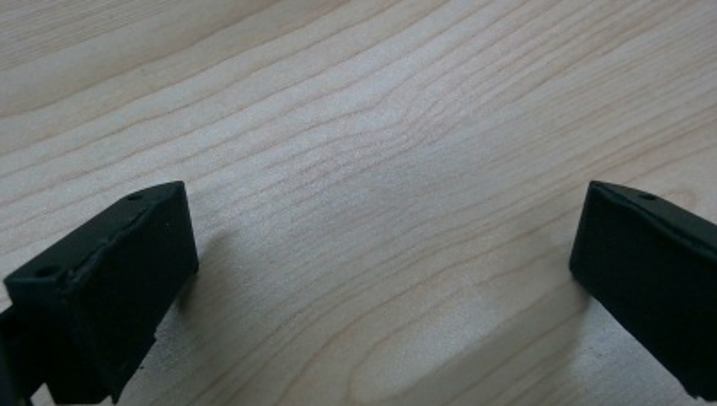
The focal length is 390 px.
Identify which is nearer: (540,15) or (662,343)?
(662,343)

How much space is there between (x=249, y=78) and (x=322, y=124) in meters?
0.028

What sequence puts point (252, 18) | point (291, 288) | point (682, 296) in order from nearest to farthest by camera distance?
point (682, 296) → point (291, 288) → point (252, 18)

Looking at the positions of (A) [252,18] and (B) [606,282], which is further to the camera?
(A) [252,18]

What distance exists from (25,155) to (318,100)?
0.081 m

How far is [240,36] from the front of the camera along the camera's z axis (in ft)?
0.398

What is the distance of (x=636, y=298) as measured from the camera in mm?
70

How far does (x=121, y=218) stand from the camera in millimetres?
63

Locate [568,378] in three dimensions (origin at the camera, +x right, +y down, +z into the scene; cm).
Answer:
(4.6, 3.9, 8.4)

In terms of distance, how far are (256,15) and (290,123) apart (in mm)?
44

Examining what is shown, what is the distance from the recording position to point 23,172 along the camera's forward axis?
0.101 metres

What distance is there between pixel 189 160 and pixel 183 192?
0.029 metres

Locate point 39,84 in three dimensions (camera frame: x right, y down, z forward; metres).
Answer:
(-0.095, -0.035, 0.112)

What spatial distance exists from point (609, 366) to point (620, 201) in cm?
4.0

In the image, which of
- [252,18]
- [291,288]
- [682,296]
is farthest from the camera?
[252,18]

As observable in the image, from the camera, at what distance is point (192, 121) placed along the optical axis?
0.108 meters

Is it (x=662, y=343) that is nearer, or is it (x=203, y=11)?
(x=662, y=343)

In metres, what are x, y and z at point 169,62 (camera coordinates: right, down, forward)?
(-0.058, -0.043, 0.116)

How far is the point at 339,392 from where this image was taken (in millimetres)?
82

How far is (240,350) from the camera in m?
0.085

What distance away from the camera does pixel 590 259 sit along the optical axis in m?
0.080

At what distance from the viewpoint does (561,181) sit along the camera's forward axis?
0.103m

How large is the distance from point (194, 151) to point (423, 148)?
0.063 meters
